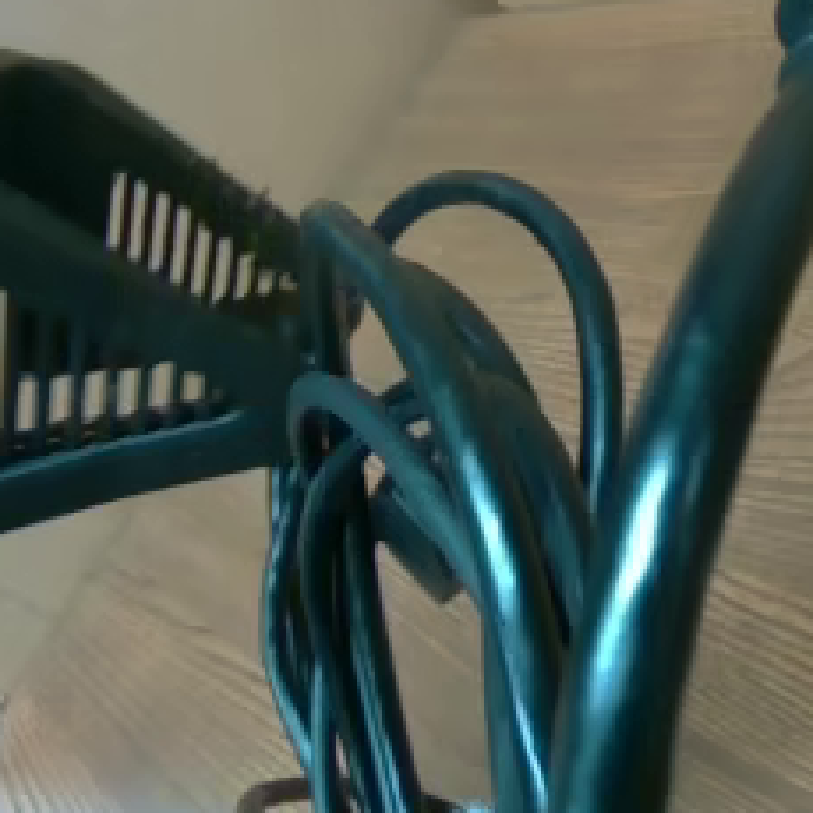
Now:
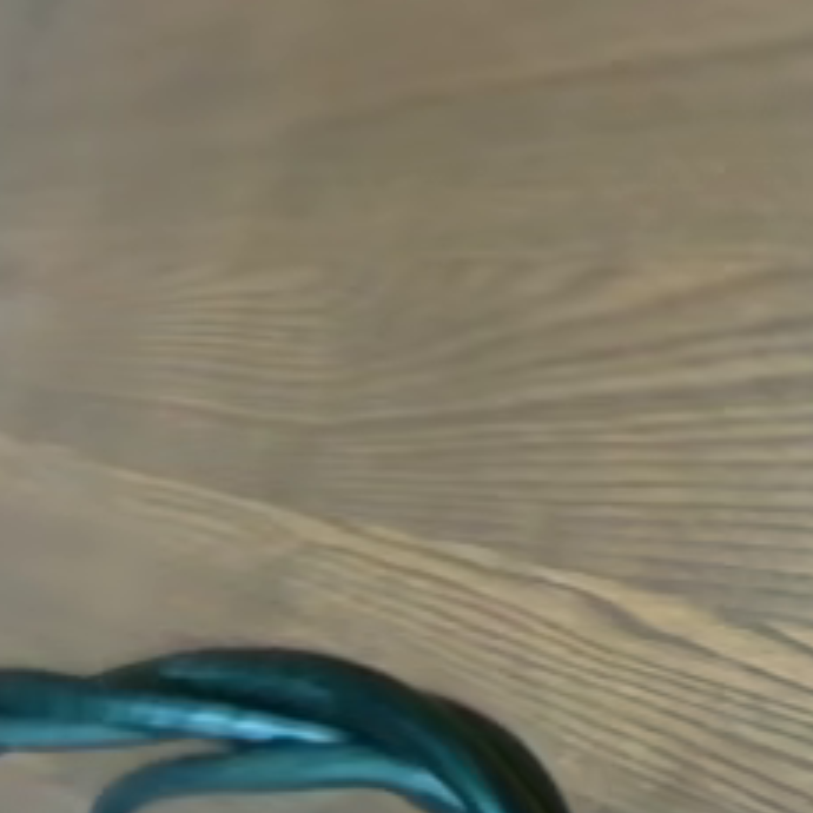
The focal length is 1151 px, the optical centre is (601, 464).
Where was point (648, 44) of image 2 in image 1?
out of view
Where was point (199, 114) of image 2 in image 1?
[591, 171]
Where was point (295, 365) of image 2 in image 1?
hidden
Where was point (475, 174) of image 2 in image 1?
out of view
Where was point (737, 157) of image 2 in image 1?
out of view
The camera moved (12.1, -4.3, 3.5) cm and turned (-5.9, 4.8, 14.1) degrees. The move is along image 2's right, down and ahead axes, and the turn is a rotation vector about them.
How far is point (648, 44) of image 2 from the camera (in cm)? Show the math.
Match in image 1: out of view, so can't triangulate
Estimated depth ≈ 47.6 cm
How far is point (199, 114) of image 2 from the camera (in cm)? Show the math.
Match in image 1: (591, 171)
Lens distortion: small
With the camera's turn undone = (591, 171) rotated by (5.9, -4.8, -14.1) degrees = (404, 63)
Parallax in x = 404 − 199 = 205 px
Pixels from centre = 404 − 601 = -197 px
Depth = (focal length × move right − pixels from centre × move ahead) / parallax = (1151 × 12.1 − (-197) × 3.5) / 205 = (13927.1 − (-689.5)) / 205 = 14616.6 / 205 = 71.3 cm
